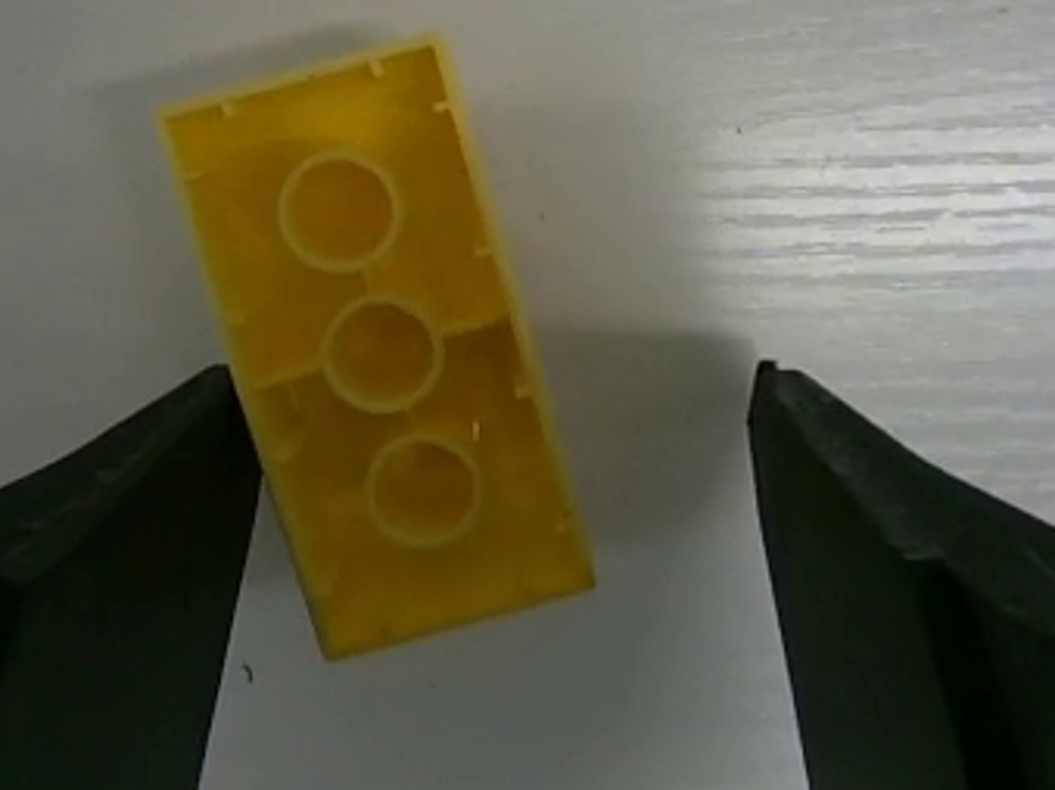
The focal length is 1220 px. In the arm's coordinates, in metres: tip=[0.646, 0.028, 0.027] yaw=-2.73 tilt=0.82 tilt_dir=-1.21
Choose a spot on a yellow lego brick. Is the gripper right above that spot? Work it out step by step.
Yellow lego brick: at (353, 262)
Where the gripper would land: (501, 392)
Offset right in the picture: about -0.015 m
Offset up in the picture: about 0.018 m
Picture right, in the arm's axes = (cos(yaw), sin(yaw)) = (cos(-2.73), sin(-2.73)) = (-0.916, -0.400)
Picture up, in the arm's axes = (-sin(yaw), cos(yaw)) = (0.400, -0.916)
Move = offset right * picture right + offset up * picture up = -0.015 * (-0.916, -0.400) + 0.018 * (0.400, -0.916) = (0.021, -0.010) m
New position = tip + move = (0.646, 0.028) + (0.021, -0.010) = (0.667, 0.018) m
Distance to move = sqrt(0.021^2 + (-0.010)^2) = 0.023 m
Lined up (within 0.02 m)? 0.023 >= 0.02, so no
